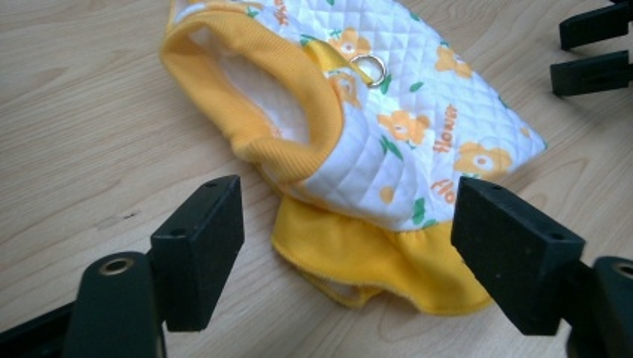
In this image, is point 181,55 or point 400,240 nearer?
point 400,240

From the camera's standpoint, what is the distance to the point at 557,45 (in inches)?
10.67

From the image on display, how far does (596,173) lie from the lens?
0.197 metres

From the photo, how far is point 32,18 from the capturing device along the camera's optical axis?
8.36 inches

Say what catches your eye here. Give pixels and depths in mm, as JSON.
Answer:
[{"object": "garment", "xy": [388, 112], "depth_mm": 188}]

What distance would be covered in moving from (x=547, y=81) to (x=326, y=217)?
0.219m

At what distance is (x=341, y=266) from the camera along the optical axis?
0.436ft

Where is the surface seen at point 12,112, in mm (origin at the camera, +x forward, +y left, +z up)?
(171, 161, 35)

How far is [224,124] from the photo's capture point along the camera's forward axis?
0.157 meters

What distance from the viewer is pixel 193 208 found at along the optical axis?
3.10 inches

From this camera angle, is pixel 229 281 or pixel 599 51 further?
pixel 599 51

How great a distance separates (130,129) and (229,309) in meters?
0.111

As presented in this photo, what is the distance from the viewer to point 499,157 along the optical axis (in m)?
0.160

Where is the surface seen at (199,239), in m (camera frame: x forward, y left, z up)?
(0.070, 0.025, -0.013)

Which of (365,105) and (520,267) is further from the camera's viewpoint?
(365,105)

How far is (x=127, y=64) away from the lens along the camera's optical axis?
0.200 meters

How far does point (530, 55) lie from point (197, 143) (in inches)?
10.30

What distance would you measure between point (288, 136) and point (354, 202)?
2.19 inches
